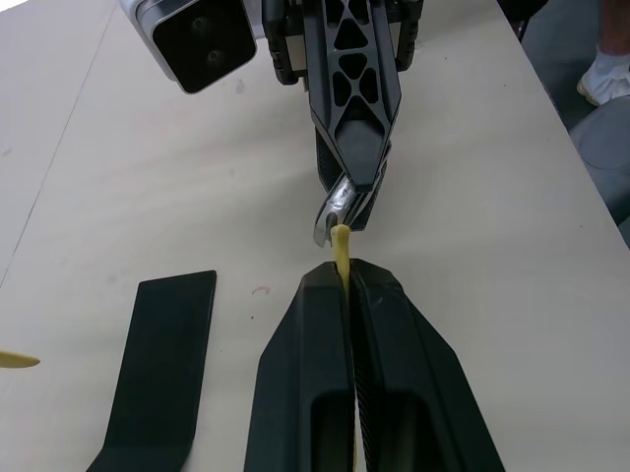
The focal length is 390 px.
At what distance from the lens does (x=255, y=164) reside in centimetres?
28.2

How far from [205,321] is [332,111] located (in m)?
0.154

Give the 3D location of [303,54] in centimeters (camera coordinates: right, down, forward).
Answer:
(-0.3, -7.2, 15.5)

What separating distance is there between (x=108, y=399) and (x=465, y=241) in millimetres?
221

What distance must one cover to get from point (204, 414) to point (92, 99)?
383mm

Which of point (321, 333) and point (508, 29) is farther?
point (508, 29)

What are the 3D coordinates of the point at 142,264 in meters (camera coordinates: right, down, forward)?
(-0.118, 0.021, 0.270)

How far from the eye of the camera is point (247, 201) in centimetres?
26.6

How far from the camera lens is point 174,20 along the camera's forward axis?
0.148m

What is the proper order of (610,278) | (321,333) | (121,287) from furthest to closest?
(121,287)
(610,278)
(321,333)

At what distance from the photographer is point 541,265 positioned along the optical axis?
18.0cm

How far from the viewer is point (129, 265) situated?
0.900ft

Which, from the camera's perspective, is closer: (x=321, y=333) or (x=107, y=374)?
(x=321, y=333)

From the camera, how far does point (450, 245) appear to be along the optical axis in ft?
0.654

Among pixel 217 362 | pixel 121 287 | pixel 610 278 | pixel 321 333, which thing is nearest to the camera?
pixel 321 333

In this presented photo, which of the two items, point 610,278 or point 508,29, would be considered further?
point 508,29

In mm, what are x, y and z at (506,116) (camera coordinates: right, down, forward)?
(119, -71, 231)

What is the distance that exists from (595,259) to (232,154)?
0.238 metres

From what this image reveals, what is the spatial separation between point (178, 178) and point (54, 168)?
168 mm

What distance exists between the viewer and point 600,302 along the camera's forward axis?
0.537 feet

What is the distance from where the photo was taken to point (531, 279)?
0.178 meters

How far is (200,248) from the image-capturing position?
0.851ft

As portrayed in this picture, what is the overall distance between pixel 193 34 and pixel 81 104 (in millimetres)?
352
